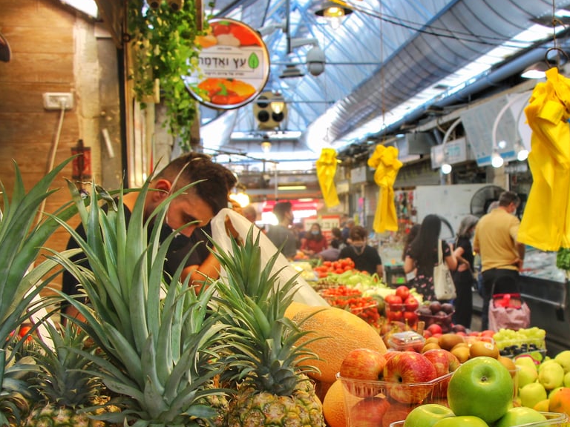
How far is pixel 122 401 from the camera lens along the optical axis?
4.48 feet

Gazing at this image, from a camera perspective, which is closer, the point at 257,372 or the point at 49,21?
the point at 257,372

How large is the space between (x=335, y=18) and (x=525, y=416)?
7.95 meters

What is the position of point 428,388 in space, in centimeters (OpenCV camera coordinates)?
(50, 62, 220)

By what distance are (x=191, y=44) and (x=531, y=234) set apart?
10.9ft

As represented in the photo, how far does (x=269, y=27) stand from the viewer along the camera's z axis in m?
13.4

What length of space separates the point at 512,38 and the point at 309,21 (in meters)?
9.07

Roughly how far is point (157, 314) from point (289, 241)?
10290 mm

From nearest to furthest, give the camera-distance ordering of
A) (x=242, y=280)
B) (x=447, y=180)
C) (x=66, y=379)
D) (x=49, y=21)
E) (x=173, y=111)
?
(x=66, y=379), (x=242, y=280), (x=49, y=21), (x=173, y=111), (x=447, y=180)

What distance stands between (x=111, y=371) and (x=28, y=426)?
22cm

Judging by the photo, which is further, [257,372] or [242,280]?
[242,280]

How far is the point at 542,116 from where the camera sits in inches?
165

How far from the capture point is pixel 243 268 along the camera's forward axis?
1.80 metres

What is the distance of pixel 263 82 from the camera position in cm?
704

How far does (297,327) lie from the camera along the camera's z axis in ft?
4.93

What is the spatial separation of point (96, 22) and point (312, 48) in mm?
7826

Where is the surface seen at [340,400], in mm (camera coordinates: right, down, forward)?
(223, 755, 2544)

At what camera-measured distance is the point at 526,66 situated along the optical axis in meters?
9.68

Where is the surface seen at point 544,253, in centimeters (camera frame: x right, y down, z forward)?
(425, 65, 1015)

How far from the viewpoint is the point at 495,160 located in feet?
34.2

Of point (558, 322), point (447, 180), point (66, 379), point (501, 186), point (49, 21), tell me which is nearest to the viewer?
point (66, 379)

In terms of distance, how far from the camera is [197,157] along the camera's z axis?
13.7 feet

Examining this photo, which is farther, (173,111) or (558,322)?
(558,322)
